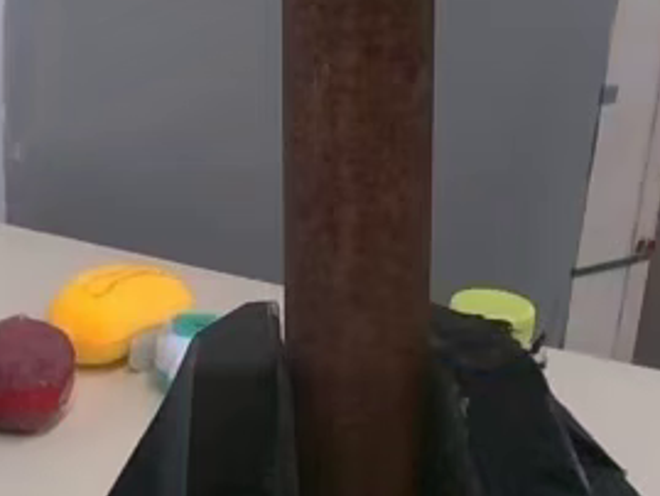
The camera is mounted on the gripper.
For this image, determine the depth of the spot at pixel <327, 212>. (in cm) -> 7.4 cm.
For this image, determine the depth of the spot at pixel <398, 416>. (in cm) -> 7.8 cm.
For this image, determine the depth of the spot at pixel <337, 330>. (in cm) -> 7.7 cm.
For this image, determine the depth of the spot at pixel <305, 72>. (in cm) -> 7.2 cm.
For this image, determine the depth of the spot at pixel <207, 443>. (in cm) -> 7.0 cm.
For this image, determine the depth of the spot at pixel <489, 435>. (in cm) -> 7.2 cm.
